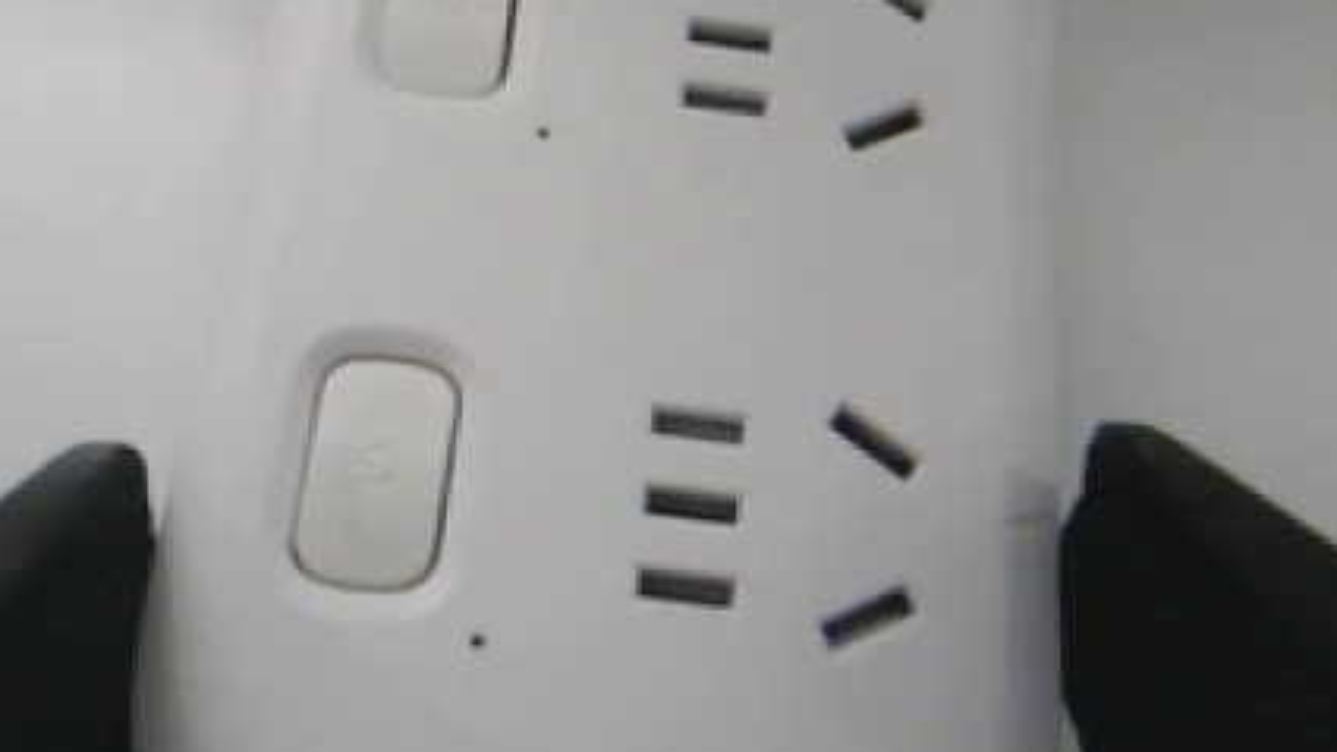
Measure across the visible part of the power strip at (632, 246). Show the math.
True size ≈ 6.1 cm
Opposite edges: (246, 246), (1046, 246)
Size in pixels = 1046 - 246 = 800 px
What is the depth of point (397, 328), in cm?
11.3
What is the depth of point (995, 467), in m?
0.113
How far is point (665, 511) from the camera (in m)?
0.111
